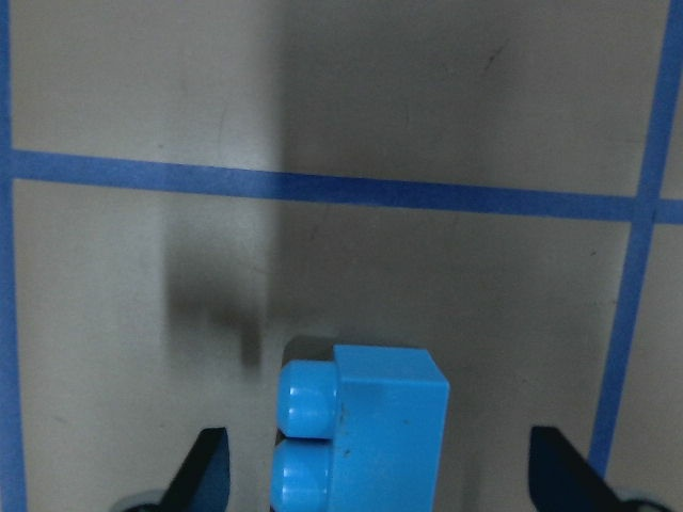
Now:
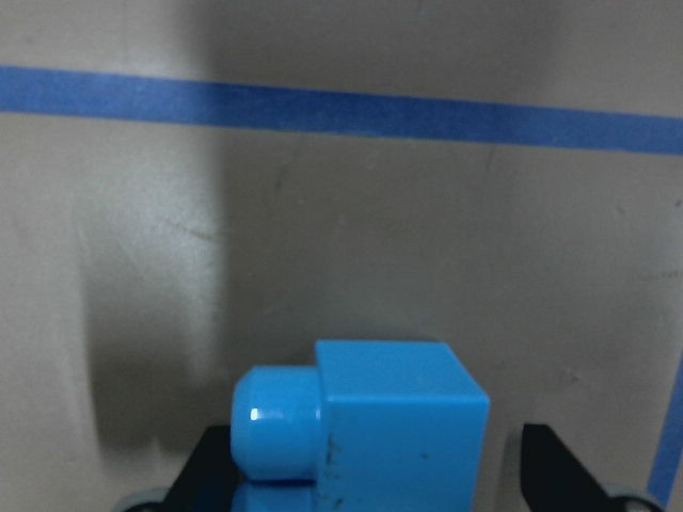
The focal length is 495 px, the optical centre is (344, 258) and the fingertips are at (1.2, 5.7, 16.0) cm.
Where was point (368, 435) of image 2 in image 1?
[367, 405]
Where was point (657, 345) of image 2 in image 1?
[584, 355]
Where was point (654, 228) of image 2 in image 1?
[576, 270]
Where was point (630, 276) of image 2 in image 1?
[561, 305]
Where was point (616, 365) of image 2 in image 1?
[554, 370]
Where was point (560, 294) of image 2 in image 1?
[510, 317]
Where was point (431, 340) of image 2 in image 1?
[416, 347]
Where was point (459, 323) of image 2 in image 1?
[437, 336]
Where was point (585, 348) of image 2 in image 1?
[530, 356]
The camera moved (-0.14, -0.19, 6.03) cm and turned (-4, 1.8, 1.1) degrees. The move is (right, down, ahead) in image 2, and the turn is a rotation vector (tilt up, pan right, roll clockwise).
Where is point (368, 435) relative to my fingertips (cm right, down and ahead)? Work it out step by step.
In image 1: (367, 405)
Lens distortion: small
Corrected for the turn = (367, 405) rotated by (4, -1.8, -1.1) degrees = (354, 368)
Shift in y = 368 - 435 = -67 px
Pixels from centre = 368 - 258 = 110 px
Depth = (focal length × move down - pixels from centre × move ahead) / shift = (495 × (-0.19) - 110 × 6.03) / (-67) = (-94.05 - 663.3) / (-67) = -757.35 / (-67) = 11.3 cm
Right of the camera = (x - centre x) × depth / focal length = (368 - 344) × 11.3 / 495 = 0.5 cm
Down from the camera = (y - centre y) × depth / focal length = (435 - 258) × 11.3 / 495 = 4.0 cm
Offset = (right, down, depth) - fingertips = (0.5, 4.0, 11.3) - (1.2, 5.7, 16.0) = (-0.7, -1.7, -4.7) cm
Between the fingers? no
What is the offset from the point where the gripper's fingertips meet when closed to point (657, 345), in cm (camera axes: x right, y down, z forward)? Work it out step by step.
In image 1: (584, 355)
Lens distortion: small
Corrected for the turn = (584, 355) rotated by (4, -1.8, -1.1) degrees = (564, 314)
Shift in x = 564 - 657 = -93 px
Pixels from centre = 564 - 344 = 220 px
Depth = (focal length × move right - pixels from centre × move ahead) / shift = (495 × (-0.14) - 220 × 6.03) / (-93) = (-69.3 - 1326.6) / (-93) = -1395.9 / (-93) = 15.0 cm
Right of the camera = (x - centre x) × depth / focal length = (657 - 344) × 15.0 / 495 = 9.5 cm
Down from the camera = (y - centre y) × depth / focal length = (345 - 258) × 15.0 / 495 = 2.6 cm
Offset = (right, down, depth) - fingertips = (9.5, 2.6, 15.0) - (1.2, 5.7, 16.0) = (8.3, -3.1, -1.0) cm
Between the fingers? no
